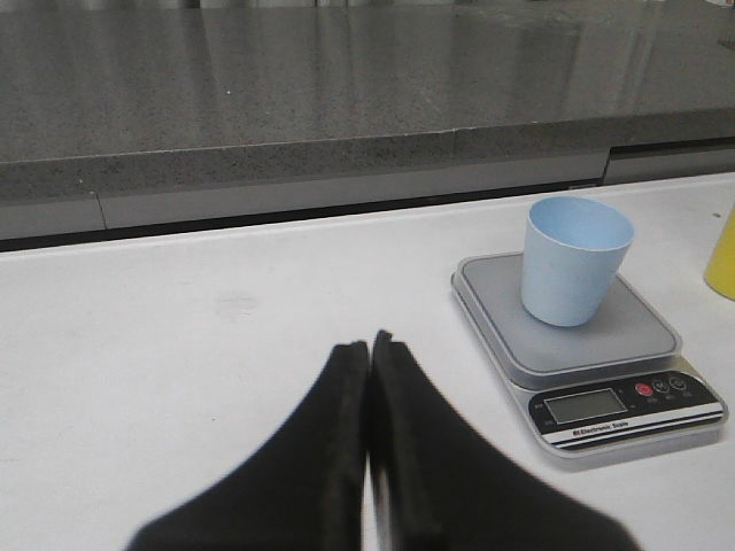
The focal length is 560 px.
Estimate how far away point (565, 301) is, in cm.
42.3
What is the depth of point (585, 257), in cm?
39.0
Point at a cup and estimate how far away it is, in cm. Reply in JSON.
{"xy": [578, 235], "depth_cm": 45.3}
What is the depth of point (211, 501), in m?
0.064
